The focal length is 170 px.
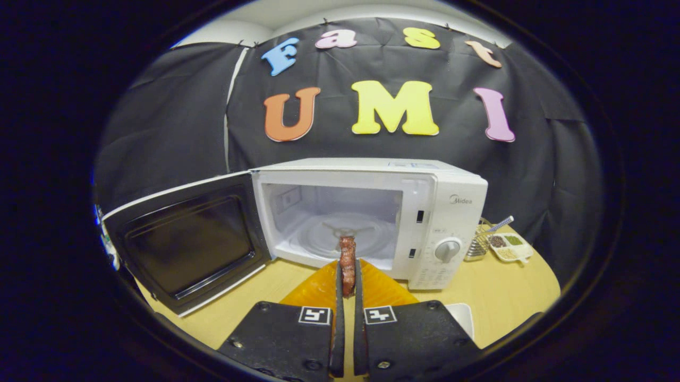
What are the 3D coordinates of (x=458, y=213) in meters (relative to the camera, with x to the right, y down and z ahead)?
(0.158, 0.028, 0.191)

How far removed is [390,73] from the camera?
557mm

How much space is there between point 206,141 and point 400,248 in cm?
99.9

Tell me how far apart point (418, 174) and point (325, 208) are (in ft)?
1.425

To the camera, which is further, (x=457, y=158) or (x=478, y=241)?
(x=457, y=158)

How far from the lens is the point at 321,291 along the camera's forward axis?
9.0 centimetres

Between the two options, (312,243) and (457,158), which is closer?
(312,243)

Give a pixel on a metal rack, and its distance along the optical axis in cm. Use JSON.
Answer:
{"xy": [478, 241], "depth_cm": 37.1}

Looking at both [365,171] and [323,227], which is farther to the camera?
[323,227]

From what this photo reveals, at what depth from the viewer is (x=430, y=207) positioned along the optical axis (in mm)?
214

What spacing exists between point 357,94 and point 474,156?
0.579 metres

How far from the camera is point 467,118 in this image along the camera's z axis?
0.495 meters

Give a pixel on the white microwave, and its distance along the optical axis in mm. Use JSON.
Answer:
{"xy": [457, 185], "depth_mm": 183}

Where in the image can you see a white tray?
[462, 318]

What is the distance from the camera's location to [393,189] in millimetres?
243

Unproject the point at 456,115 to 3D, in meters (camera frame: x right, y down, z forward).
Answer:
(0.469, -0.370, 0.513)

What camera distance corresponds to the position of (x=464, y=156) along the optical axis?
544 millimetres

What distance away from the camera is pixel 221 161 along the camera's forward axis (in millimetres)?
742

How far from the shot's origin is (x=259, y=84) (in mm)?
616

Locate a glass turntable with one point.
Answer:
[345,236]

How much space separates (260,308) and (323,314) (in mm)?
33
